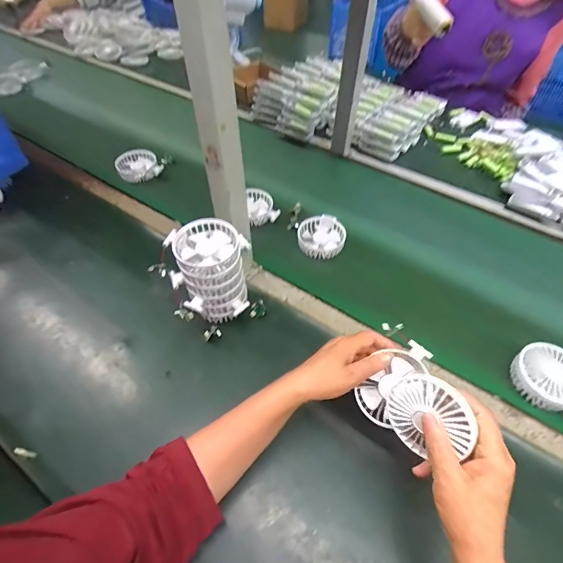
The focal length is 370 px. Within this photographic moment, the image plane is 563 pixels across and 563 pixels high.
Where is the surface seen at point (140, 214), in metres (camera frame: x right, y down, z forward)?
(-0.301, -0.144, 0.792)

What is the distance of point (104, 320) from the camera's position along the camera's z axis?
1.951 ft

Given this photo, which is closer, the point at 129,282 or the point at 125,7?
the point at 129,282

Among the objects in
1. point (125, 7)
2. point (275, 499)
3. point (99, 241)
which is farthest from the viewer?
point (125, 7)

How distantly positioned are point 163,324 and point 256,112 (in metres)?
0.67

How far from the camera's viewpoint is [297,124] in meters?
0.94

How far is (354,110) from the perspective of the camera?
2.702 ft

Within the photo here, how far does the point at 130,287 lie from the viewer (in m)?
0.65

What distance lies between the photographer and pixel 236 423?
0.42 meters

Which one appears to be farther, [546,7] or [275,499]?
[546,7]

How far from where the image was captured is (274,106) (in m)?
0.93

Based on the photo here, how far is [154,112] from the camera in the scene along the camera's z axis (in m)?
1.24

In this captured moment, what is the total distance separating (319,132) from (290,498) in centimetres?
80.5

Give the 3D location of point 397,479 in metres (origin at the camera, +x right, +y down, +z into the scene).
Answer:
(0.144, 0.248, 0.462)

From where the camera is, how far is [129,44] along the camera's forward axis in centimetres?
118.2

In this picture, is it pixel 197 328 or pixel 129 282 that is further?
pixel 129 282

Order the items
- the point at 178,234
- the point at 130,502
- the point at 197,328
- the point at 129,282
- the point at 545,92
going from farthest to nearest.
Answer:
1. the point at 545,92
2. the point at 129,282
3. the point at 197,328
4. the point at 178,234
5. the point at 130,502

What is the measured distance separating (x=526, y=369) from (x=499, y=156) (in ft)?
1.80

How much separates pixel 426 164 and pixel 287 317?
1.845 ft

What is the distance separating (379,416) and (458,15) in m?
1.10

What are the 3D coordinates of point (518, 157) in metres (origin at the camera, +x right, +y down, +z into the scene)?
(0.511, -0.267, 0.798)

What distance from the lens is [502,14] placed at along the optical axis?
980 millimetres

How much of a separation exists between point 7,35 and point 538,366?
6.067 ft
